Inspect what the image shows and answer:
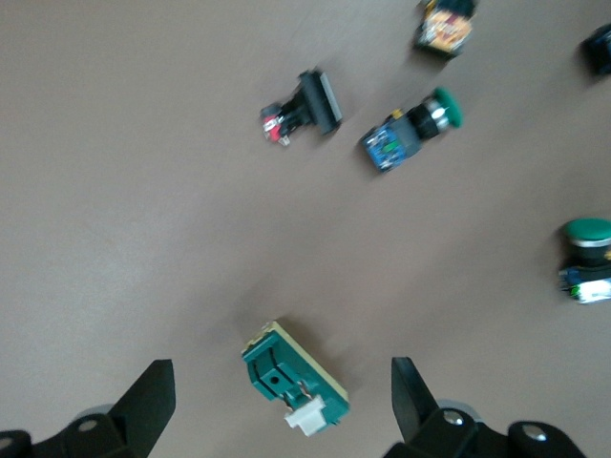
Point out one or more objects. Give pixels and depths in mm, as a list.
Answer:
- load switch (292, 381): 347 mm

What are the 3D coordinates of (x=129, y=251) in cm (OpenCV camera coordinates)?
(-17.2, 2.0, 35.5)

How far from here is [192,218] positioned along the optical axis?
34.6 centimetres

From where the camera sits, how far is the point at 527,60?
0.31 metres

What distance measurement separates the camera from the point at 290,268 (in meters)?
0.36

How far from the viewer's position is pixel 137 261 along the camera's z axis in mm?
358

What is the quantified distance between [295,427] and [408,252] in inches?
9.49

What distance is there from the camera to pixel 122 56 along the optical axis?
0.31 meters

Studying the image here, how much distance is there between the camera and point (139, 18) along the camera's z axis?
0.976ft

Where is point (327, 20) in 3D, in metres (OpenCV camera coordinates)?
(0.016, -0.171, 0.298)

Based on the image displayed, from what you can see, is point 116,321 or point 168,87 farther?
point 116,321

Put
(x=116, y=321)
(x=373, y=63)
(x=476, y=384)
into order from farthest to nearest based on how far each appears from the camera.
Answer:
(x=476, y=384) > (x=116, y=321) > (x=373, y=63)

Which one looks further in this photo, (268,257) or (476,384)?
(476,384)

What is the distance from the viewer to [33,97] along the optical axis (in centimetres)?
31.4

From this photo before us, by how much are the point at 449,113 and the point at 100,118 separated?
294 mm

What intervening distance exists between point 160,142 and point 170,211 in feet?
0.20

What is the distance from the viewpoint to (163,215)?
345mm

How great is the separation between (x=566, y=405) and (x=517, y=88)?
351 mm
